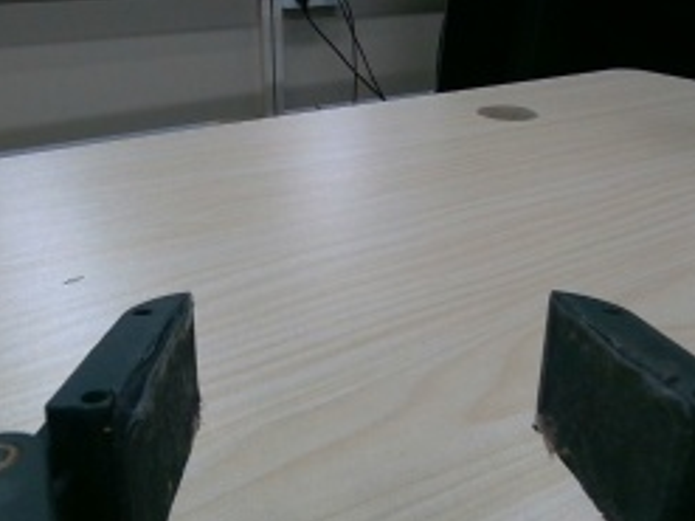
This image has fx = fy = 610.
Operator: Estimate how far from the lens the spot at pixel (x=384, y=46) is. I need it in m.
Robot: 1.77 m
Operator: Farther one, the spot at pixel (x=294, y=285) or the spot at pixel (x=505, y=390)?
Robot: the spot at pixel (x=294, y=285)
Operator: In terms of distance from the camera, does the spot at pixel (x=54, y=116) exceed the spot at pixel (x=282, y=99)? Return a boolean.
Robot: false
